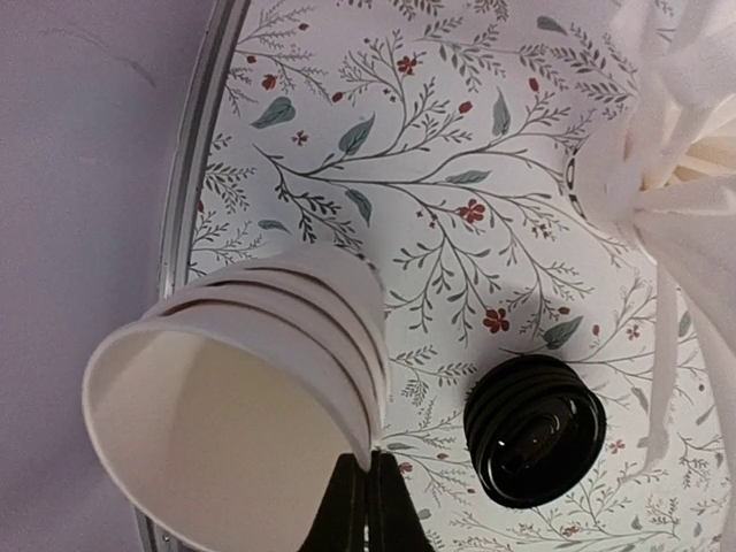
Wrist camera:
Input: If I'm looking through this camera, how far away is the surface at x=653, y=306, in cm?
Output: 23.4 cm
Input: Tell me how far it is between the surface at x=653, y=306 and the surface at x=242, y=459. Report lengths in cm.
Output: 28.2 cm
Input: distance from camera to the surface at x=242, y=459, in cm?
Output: 13.6 cm
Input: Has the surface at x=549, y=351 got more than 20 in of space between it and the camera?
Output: No
